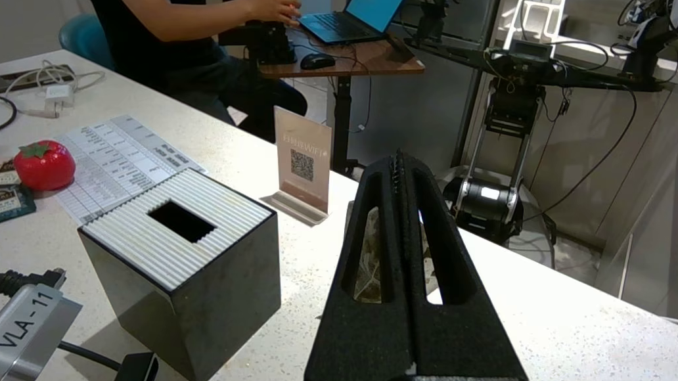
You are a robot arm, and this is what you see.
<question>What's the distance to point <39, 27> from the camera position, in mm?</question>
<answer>Point <39, 27> sits about 2162 mm away.</answer>
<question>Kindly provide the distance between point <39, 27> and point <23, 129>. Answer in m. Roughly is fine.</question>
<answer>About 1.68 m, straight-line.</answer>
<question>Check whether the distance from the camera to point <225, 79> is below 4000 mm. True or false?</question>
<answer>true</answer>
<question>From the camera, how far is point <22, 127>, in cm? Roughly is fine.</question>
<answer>Close to 89 cm.</answer>
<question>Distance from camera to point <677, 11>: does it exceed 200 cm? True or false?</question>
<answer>false</answer>
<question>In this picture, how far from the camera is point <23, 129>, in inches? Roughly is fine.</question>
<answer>35 in, roughly.</answer>
